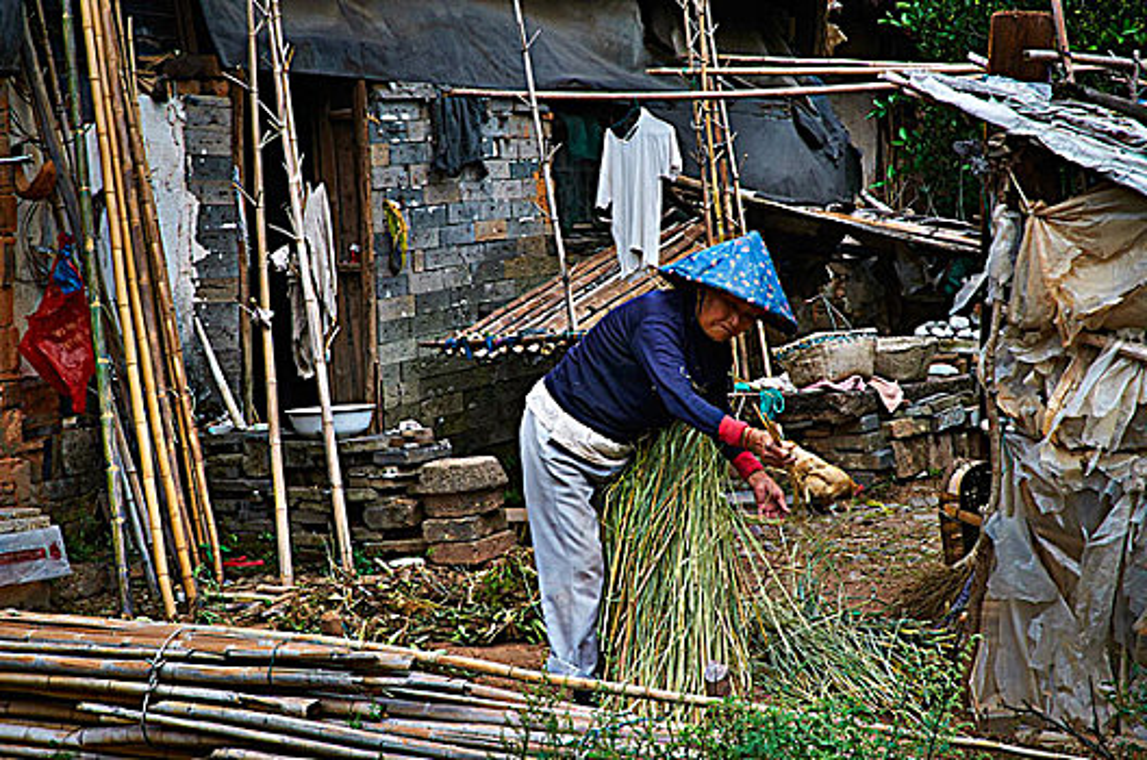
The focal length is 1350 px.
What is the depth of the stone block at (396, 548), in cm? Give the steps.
Edge pixels: (363, 548), (424, 546)
Actual span: about 31.8 cm
Span in pixels = sqrt((424 - 363)^2 + (548 - 546)^2) = 61 px
Depth = focal length * actual span / span in pixels = 1350 * 31.8 / 61 = 703.8 cm
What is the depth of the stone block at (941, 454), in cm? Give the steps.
Edge pixels: (941, 434), (941, 471)
Actual span: about 26.2 cm
Span in pixels = 471 - 434 = 37 px
Depth = focal length * actual span / span in pixels = 1350 * 26.2 / 37 = 955.9 cm
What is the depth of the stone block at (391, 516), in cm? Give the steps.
Edge pixels: (362, 517), (420, 511)
Actual span: about 30.3 cm
Span in pixels = sqrt((420 - 362)^2 + (517 - 511)^2) = 58 px
Depth = focal length * actual span / span in pixels = 1350 * 30.3 / 58 = 705.3 cm
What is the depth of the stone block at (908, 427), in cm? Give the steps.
Edge pixels: (887, 430), (929, 423)
Actual span: about 29.6 cm
Span in pixels = sqrt((929 - 887)^2 + (430 - 423)^2) = 43 px
Depth = focal length * actual span / span in pixels = 1350 * 29.6 / 43 = 929.3 cm
